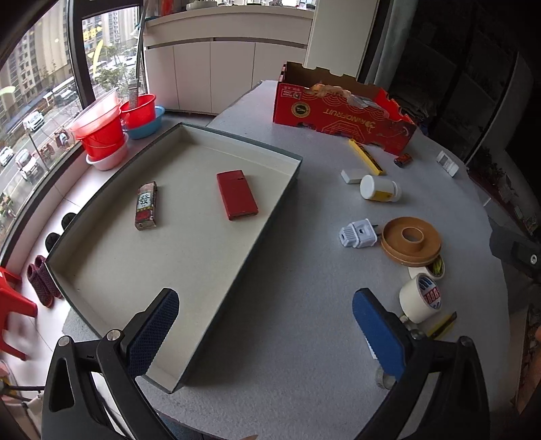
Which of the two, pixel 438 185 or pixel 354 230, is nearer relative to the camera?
pixel 354 230

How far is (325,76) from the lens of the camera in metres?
0.44

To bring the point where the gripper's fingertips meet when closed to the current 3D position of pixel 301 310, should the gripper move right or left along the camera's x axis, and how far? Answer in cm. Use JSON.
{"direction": "right", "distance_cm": 3.4}

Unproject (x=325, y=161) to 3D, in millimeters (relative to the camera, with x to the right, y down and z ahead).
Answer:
(98, -114, 316)

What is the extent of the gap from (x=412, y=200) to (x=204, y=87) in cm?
137.6

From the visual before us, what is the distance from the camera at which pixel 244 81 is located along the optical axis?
1.01m

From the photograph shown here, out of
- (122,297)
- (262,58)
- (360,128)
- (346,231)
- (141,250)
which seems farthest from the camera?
(262,58)

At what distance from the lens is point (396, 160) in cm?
34.3

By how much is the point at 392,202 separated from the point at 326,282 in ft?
0.61

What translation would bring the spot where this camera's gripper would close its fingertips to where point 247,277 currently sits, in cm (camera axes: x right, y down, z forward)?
(-1.8, 1.0, 7.0)

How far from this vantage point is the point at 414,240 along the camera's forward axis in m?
0.21

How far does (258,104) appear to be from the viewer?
41.3 centimetres

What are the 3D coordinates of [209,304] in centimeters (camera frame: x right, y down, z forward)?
(-5.1, 6.6, 17.7)

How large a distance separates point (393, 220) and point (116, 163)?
1.41 m

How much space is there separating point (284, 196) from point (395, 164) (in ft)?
0.93

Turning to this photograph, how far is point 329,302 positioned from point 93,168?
61.17 inches

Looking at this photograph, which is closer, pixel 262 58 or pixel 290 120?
pixel 290 120

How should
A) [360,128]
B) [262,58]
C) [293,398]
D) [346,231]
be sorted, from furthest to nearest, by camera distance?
[262,58] > [360,128] > [346,231] > [293,398]

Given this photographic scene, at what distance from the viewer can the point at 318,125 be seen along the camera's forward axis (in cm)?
35.7

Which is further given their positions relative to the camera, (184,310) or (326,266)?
(326,266)

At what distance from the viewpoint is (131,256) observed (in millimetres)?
189

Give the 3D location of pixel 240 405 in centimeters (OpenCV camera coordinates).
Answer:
(-2.2, 15.1, 13.3)

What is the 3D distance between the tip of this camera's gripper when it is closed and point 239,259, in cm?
7.9

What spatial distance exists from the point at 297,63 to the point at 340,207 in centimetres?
45.6

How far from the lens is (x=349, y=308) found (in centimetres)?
19.2

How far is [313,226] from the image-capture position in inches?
9.54

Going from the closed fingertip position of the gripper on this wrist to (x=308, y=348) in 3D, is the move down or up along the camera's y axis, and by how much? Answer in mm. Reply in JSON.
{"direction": "down", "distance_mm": 74}
